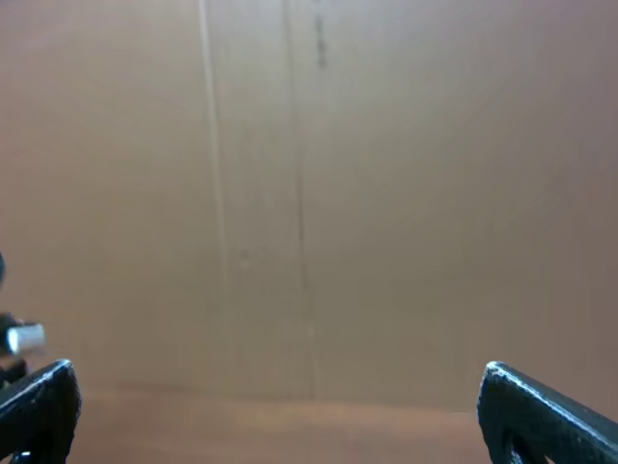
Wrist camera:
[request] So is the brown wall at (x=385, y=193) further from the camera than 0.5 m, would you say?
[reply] yes
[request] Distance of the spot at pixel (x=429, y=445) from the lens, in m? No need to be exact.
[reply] around 0.54 m
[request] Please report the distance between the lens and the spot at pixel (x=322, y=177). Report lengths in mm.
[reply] around 640 mm
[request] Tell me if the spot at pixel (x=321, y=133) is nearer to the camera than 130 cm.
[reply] yes
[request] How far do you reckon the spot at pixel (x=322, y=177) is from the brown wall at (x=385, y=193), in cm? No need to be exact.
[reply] around 10 cm
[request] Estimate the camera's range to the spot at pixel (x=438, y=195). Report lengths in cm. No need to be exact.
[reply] around 61 cm
